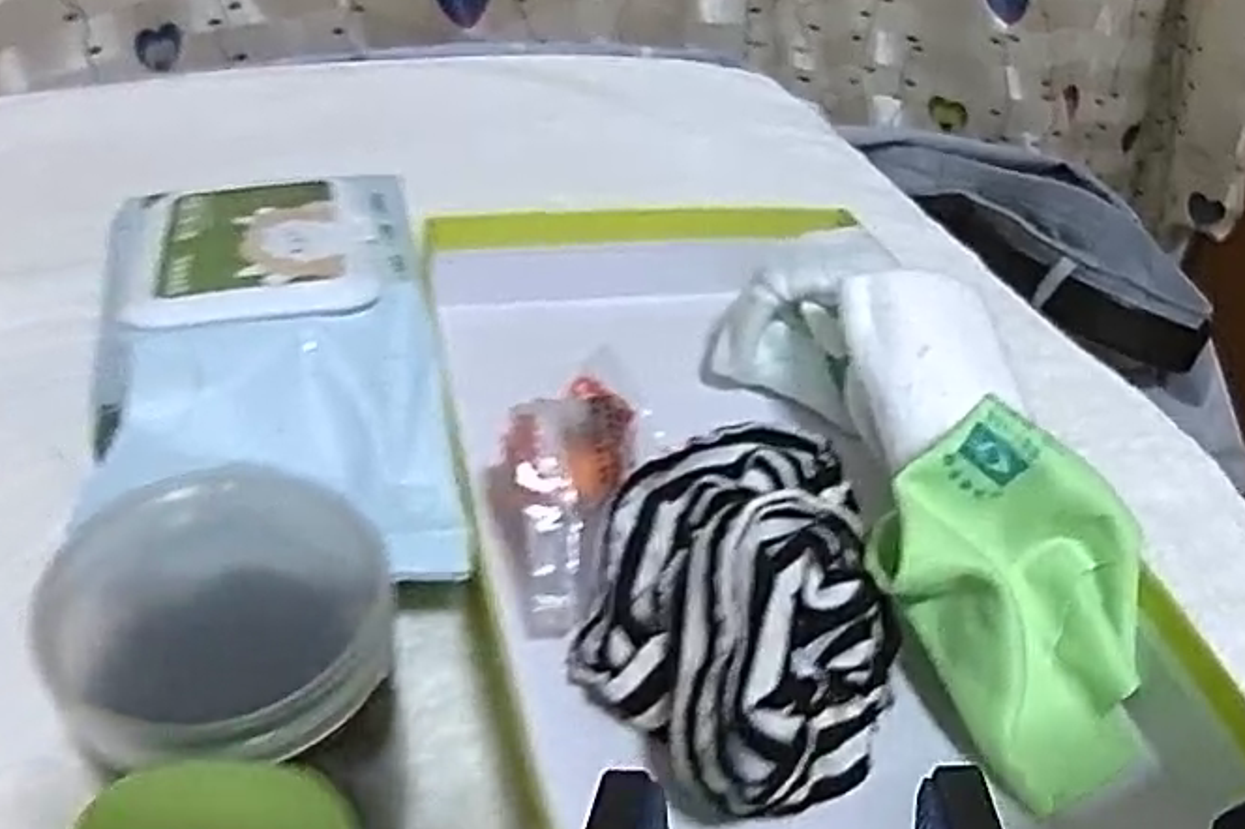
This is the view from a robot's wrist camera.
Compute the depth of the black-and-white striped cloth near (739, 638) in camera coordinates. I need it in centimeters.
22.6 cm
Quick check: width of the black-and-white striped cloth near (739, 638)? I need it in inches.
2.8 in
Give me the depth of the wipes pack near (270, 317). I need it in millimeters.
239 mm
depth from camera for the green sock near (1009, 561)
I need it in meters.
0.259 m
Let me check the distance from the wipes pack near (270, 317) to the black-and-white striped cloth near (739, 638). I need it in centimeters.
12.7 cm
